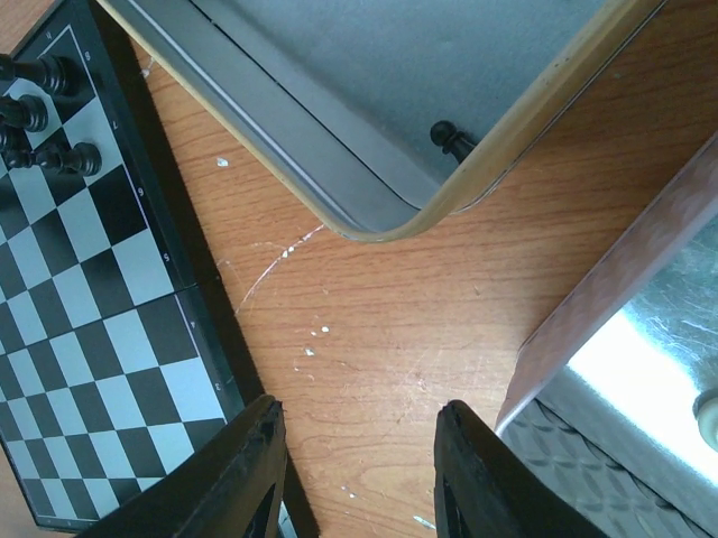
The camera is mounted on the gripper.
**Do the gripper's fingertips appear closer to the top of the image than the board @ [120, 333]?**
no

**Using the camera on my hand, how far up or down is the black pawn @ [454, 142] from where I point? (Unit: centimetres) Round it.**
up by 4

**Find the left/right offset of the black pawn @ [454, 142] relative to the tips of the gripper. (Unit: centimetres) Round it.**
right by 3

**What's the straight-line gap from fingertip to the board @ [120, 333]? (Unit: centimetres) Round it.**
19

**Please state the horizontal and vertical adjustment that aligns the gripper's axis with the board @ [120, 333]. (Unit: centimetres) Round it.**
left by 13, then down by 7

